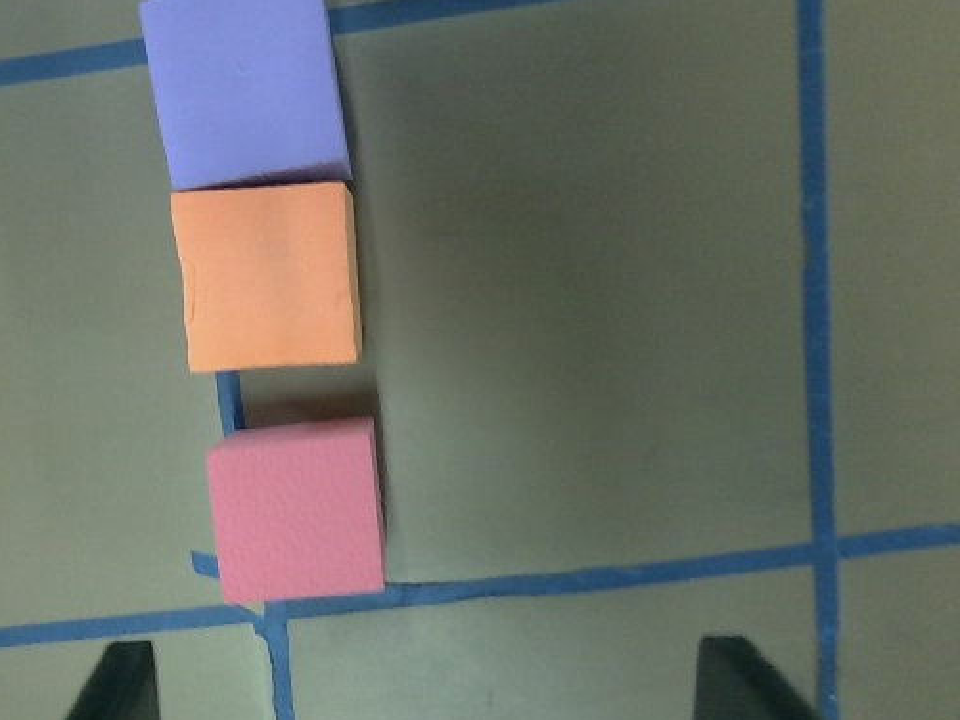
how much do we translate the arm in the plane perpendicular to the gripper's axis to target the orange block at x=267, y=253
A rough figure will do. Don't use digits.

left by five centimetres; up by seven centimetres

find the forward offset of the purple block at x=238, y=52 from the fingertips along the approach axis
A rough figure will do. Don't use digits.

sixteen centimetres

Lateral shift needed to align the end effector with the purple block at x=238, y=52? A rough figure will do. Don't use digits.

left by five centimetres

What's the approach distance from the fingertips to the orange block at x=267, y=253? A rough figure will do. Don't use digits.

sixteen centimetres

